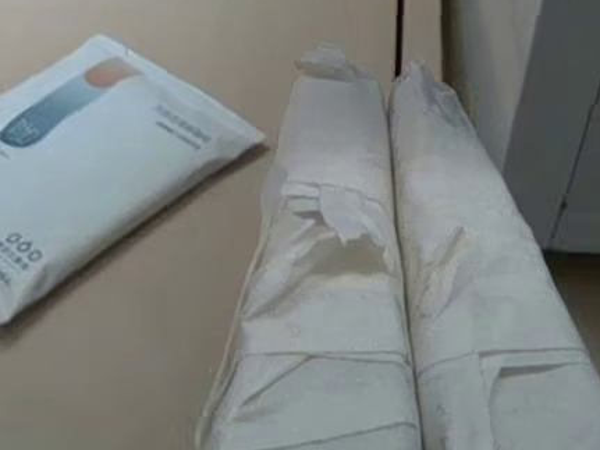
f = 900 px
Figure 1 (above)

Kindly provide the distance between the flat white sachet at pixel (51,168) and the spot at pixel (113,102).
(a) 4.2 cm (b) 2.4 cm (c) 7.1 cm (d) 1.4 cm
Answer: a
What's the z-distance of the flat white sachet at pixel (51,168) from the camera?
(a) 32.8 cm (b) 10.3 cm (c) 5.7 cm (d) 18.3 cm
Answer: a
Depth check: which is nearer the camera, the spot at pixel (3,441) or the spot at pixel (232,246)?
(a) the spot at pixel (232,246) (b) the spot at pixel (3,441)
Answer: b
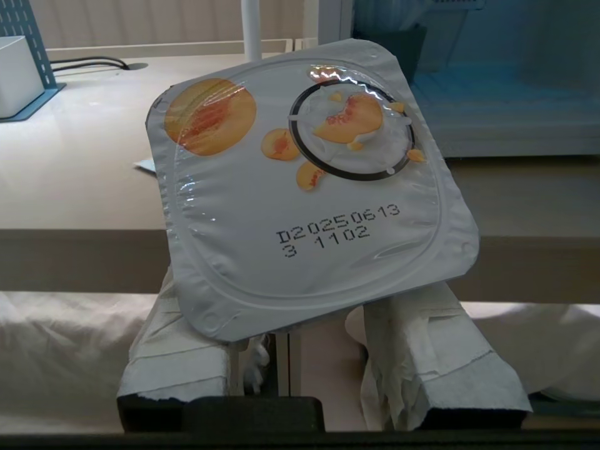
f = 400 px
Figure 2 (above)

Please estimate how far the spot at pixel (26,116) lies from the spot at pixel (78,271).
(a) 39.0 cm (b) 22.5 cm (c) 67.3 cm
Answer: a
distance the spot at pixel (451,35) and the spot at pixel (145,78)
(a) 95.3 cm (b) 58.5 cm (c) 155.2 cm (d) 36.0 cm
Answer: b
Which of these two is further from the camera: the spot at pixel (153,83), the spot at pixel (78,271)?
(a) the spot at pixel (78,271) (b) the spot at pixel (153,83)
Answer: b
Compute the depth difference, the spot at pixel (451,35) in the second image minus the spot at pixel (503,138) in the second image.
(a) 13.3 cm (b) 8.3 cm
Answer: a
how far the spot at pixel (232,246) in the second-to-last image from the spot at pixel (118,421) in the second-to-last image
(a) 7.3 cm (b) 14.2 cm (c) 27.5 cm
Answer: a
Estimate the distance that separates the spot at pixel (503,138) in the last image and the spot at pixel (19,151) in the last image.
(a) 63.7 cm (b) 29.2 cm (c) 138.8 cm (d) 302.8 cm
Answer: a
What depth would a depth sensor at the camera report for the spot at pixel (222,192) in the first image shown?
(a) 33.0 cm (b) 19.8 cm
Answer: a
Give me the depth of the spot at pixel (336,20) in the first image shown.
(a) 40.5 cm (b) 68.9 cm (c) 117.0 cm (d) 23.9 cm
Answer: a
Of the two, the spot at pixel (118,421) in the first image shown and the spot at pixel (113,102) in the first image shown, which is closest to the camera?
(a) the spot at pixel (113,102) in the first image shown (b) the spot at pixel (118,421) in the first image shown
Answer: b
